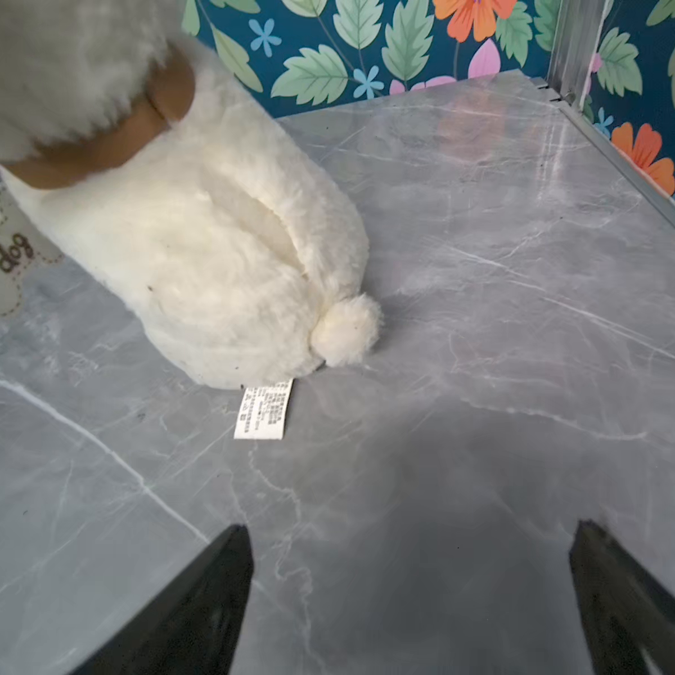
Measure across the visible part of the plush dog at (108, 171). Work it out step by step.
Physical size ≈ 8.4 cm
Edge pixels: (57, 247), (199, 41)
Apparent size = sqrt((199 - 57)^2 + (247 - 41)^2) = 250 px
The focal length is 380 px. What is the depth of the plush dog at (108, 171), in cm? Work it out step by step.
Distance = focal length * physical size / apparent size = 380 * 8.4 / 250 = 12.8 cm
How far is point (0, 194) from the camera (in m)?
0.141
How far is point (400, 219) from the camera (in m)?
0.277
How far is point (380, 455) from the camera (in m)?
0.177
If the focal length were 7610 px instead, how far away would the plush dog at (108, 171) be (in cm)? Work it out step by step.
Distance = focal length * physical size / apparent size = 7610 * 8.4 / 250 = 255.7 cm
